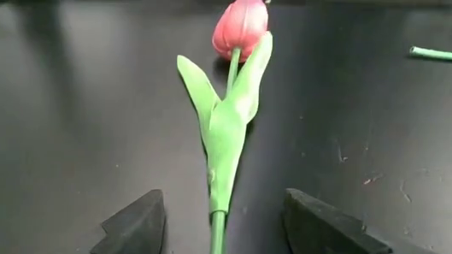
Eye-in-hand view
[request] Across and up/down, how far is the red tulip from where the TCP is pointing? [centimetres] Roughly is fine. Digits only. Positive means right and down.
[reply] (1, -7)
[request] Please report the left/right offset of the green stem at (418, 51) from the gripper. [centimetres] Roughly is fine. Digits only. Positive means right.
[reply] 12
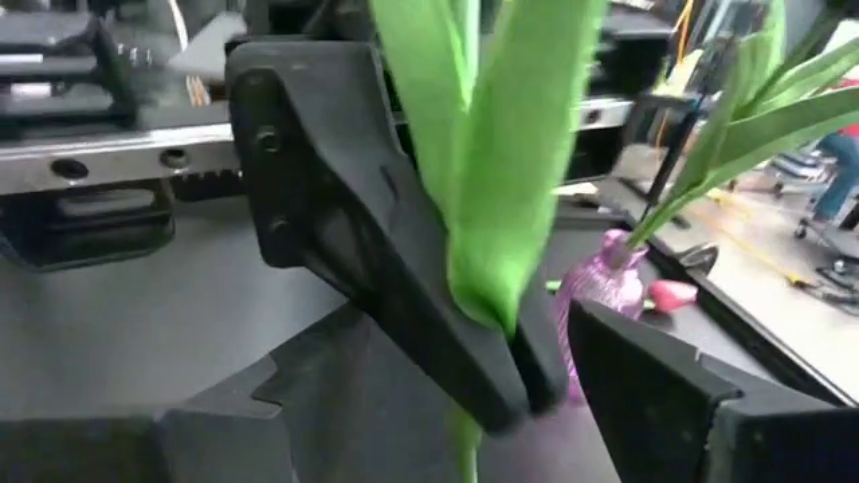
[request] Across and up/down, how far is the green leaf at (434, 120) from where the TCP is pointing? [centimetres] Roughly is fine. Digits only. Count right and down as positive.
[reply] (-1, -5)
